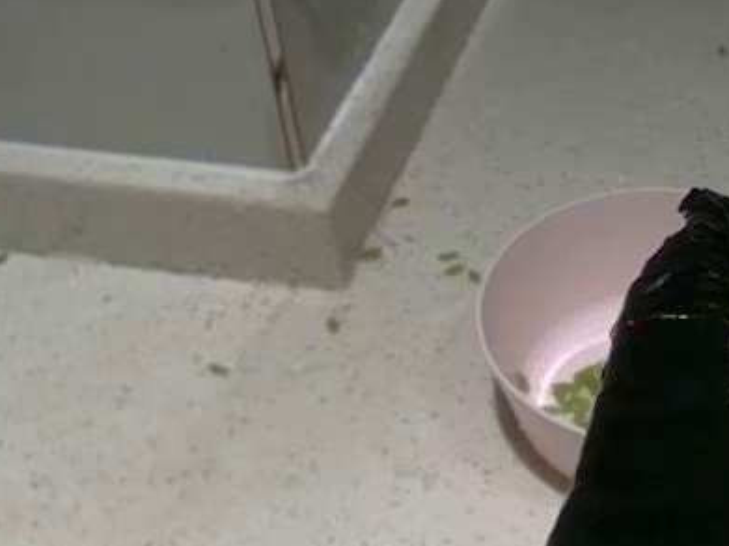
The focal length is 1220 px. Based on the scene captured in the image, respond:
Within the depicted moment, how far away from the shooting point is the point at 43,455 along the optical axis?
0.436 meters

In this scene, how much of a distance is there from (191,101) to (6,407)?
0.123m

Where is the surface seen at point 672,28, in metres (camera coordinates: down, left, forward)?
(-0.122, -0.154, 0.608)

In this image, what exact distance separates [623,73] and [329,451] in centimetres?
25.8

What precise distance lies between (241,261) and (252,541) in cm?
12.5

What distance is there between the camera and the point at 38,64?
47.4 centimetres

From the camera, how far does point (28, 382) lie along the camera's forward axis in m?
0.464

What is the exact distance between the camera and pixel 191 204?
18.74 inches

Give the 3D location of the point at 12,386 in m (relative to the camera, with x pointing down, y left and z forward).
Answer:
(0.041, 0.118, 0.463)

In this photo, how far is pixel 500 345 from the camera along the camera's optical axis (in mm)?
409

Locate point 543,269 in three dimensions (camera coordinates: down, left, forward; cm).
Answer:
(-0.1, -6.3, 42.8)

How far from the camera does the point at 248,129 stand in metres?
0.463

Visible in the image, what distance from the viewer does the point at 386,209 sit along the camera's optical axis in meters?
0.516

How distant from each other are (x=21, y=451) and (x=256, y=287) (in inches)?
4.00

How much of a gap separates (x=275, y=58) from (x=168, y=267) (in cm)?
10.0

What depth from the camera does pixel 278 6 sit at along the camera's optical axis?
1.430 ft

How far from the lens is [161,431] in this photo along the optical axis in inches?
17.27

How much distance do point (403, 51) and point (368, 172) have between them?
68 millimetres
